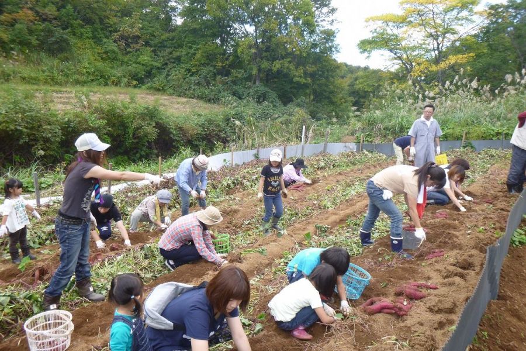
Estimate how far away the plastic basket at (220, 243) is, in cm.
535.2
